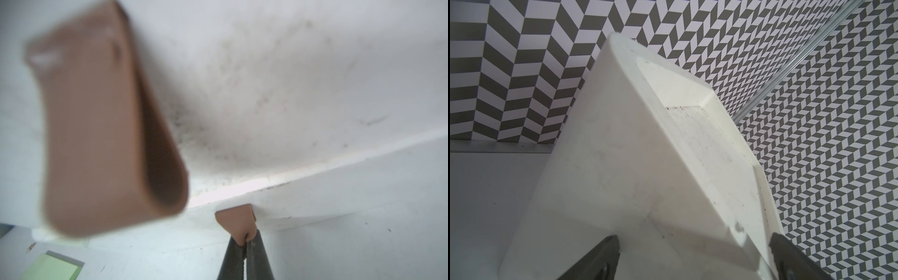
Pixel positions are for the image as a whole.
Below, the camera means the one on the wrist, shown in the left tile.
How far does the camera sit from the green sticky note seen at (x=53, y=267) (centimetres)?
16.5 cm.
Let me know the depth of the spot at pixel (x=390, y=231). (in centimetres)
10.4 cm.
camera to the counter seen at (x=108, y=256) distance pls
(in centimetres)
15.3 cm.
